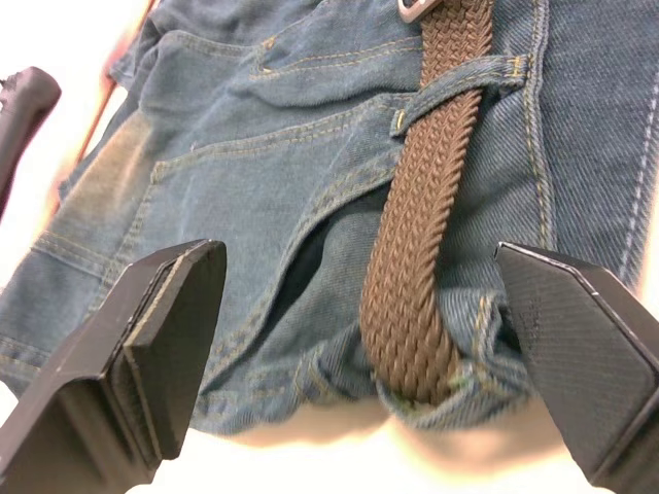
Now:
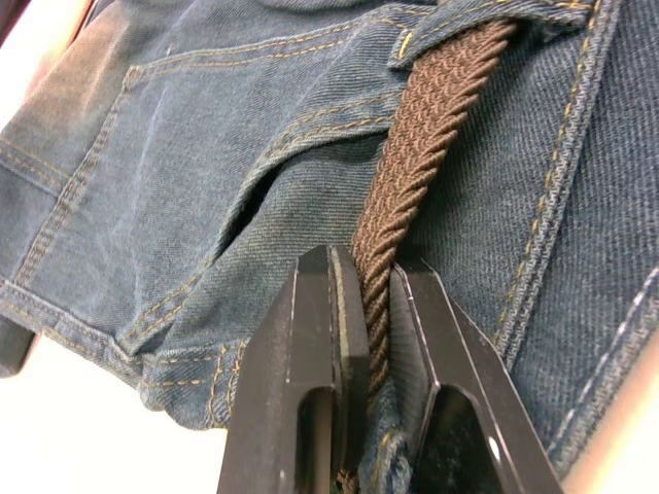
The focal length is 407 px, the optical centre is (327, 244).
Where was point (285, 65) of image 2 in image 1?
[301, 146]
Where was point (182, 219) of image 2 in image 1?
[229, 278]
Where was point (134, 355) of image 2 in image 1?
[201, 395]
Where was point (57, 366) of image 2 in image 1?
hidden
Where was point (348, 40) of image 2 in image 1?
[354, 123]
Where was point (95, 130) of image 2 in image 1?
[130, 218]
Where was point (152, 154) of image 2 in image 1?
[193, 230]
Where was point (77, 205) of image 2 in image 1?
hidden
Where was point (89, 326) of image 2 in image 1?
hidden
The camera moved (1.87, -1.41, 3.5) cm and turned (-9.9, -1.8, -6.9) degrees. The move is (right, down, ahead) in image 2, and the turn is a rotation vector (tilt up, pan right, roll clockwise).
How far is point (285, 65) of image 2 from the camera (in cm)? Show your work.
In image 1: (301, 146)
Lens distortion: small
With the camera's turn undone = (301, 146) rotated by (9.9, 1.8, 6.9) degrees = (330, 66)
Shift in x = 330 - 285 = 45 px
Pixels from centre = 330 - 327 = 3 px
Depth = (focal length * move right - pixels from centre * move ahead) / shift = (407 * 1.87 - 3 * 3.5) / 45 = (761.09 - 10.5) / 45 = 750.59 / 45 = 16.7 cm
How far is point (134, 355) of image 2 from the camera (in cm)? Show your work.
In image 1: (201, 395)
Lens distortion: small
With the camera's turn undone = (201, 395) rotated by (9.9, 1.8, 6.9) degrees = (208, 304)
Shift in x = 208 - 134 = 74 px
Pixels from centre = 208 - 327 = -119 px
Depth = (focal length * move right - pixels from centre * move ahead) / shift = (407 * 1.87 - (-119) * 3.5) / 74 = (761.09 - (-416.5)) / 74 = 1177.59 / 74 = 15.9 cm
